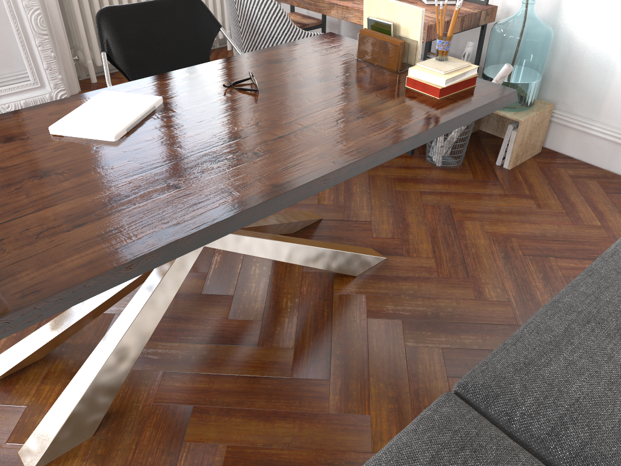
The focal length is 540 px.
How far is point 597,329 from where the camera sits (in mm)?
1502

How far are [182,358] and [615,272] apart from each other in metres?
1.48

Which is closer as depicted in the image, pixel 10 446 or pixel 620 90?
pixel 10 446

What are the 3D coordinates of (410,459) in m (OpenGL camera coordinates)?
(0.22, -0.48, -1.19)

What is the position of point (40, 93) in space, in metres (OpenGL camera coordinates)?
(-1.81, 1.01, -3.59)

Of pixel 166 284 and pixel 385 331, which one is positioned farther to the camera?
pixel 385 331

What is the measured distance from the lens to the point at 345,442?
1647 millimetres

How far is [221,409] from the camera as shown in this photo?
174cm

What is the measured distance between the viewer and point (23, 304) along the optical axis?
104 centimetres

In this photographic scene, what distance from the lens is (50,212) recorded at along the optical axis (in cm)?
130

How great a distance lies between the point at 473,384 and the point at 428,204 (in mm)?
1492

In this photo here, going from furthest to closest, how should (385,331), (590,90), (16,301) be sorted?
(590,90)
(385,331)
(16,301)

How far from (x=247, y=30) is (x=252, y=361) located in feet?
6.36

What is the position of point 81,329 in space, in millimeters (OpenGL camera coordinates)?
(-860, -319, -2020)

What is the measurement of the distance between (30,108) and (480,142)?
251 centimetres

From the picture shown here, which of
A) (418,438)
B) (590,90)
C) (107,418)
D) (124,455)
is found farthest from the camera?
(590,90)

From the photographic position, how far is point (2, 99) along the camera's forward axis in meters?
3.48

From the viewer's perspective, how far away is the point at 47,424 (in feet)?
5.36

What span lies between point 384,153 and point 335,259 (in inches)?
28.6

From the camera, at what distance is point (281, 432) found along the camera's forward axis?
1.67 meters

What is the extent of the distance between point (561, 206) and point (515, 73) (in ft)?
2.43

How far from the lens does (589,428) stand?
125 centimetres

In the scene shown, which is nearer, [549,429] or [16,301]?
[16,301]
